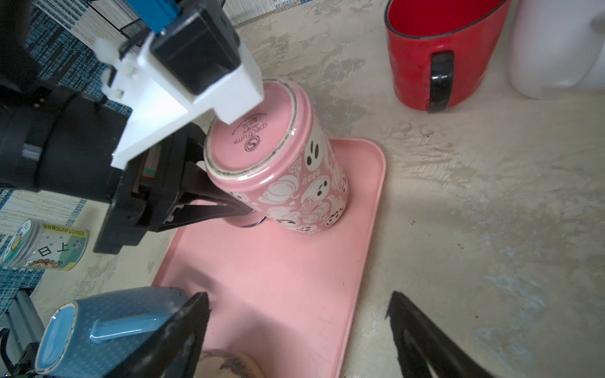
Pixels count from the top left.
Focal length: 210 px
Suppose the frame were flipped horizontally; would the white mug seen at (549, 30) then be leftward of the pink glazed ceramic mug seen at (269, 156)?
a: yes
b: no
a
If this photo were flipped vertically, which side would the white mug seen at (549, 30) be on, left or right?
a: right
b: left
a
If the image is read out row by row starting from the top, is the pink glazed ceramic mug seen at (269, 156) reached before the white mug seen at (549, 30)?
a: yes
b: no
b
